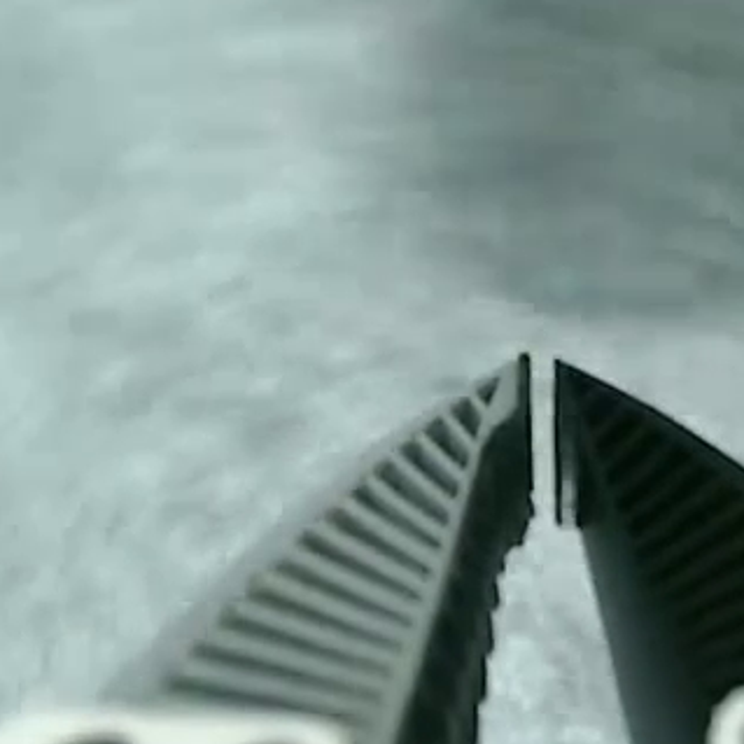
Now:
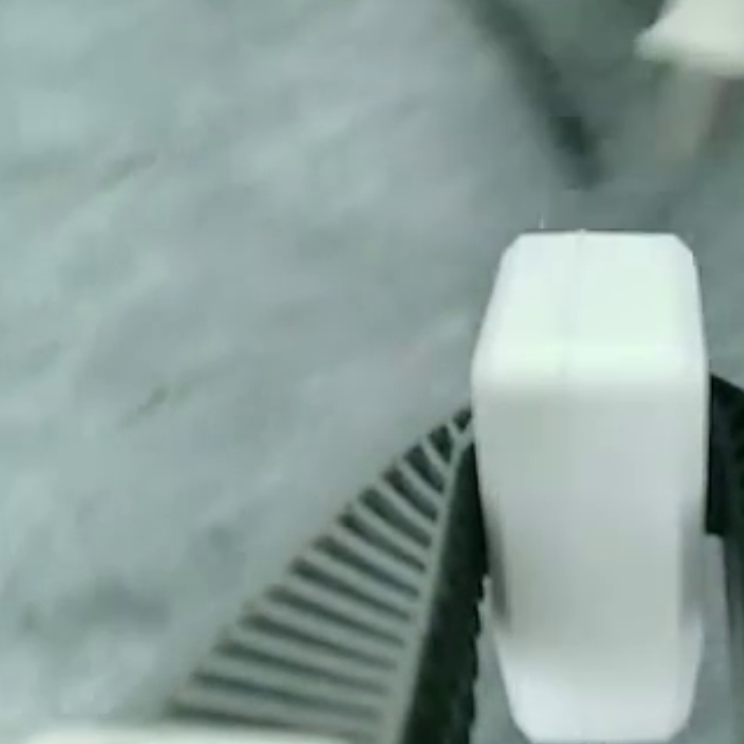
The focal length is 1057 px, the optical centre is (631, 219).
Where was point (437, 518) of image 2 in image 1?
on the gripper
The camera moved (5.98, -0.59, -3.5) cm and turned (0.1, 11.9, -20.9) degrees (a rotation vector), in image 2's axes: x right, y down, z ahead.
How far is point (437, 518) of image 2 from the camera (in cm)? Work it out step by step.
Match in image 1: it moves with the camera, so can't triangulate
Depth by eye ≈ 9.7 cm
